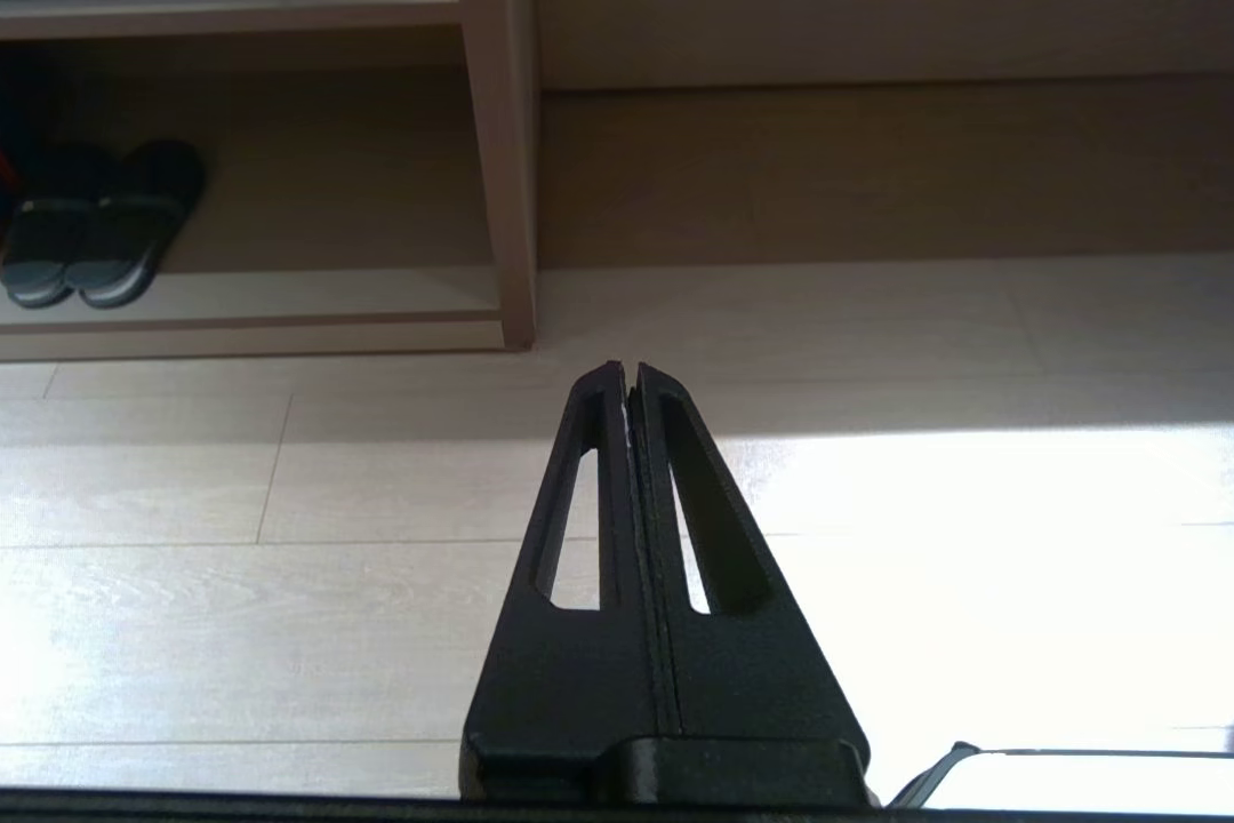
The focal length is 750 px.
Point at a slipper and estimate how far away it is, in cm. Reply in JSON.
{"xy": [155, 190], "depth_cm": 93.7}
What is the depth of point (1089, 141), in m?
1.09
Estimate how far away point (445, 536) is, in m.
0.79
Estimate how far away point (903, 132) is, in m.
1.12
